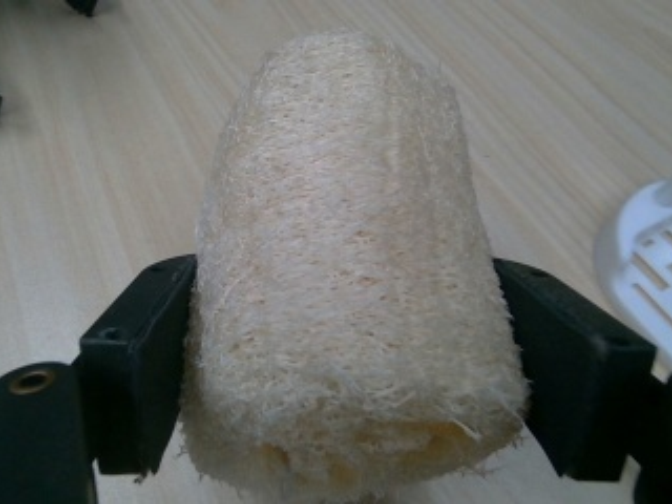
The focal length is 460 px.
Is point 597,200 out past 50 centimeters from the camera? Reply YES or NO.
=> NO.
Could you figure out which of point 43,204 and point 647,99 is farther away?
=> Point 647,99.
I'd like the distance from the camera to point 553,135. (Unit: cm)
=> Roughly 20.5 centimeters.
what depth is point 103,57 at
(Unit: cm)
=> Roughly 21.9 centimeters.
